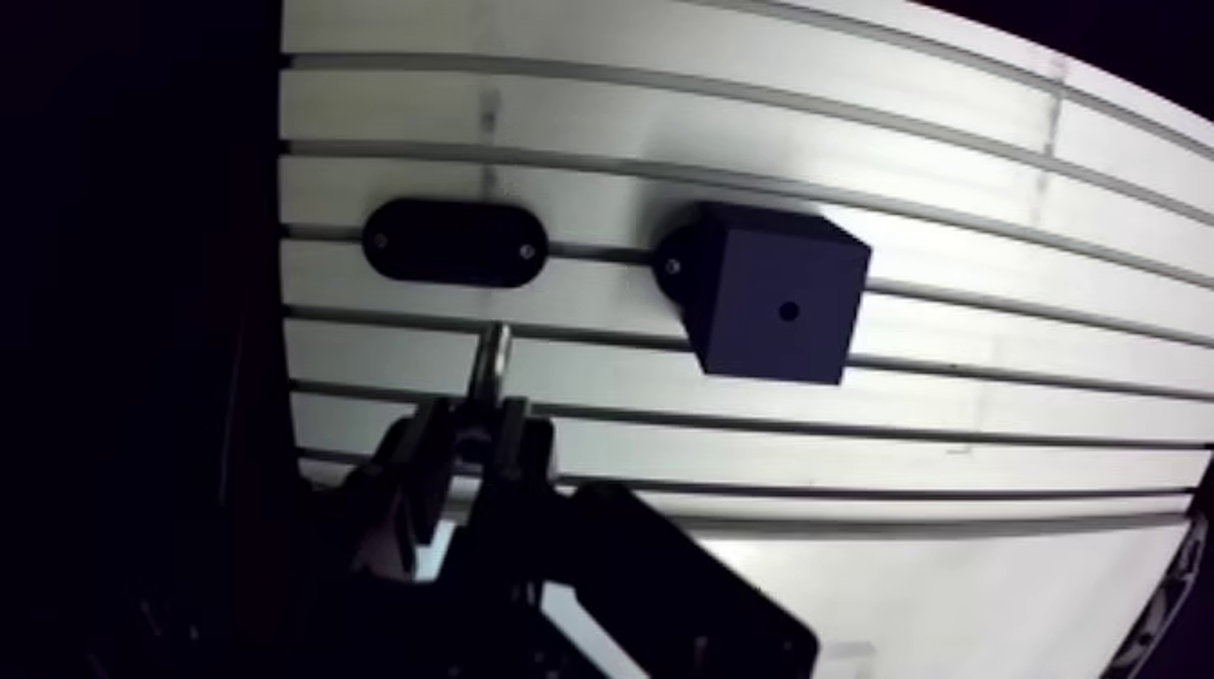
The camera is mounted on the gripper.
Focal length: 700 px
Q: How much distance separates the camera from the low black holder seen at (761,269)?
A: Looks like 31.8 cm.
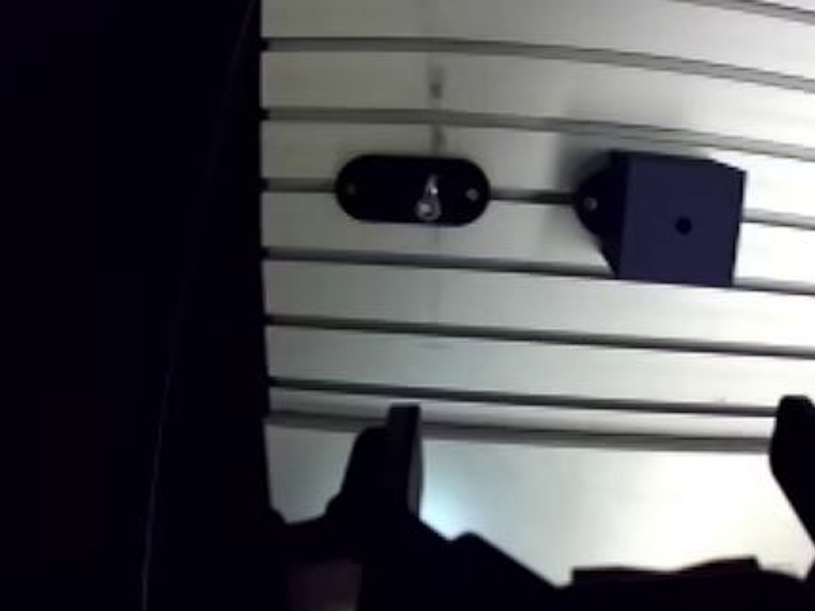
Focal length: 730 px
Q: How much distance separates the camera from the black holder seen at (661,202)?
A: Looks like 42.1 cm.
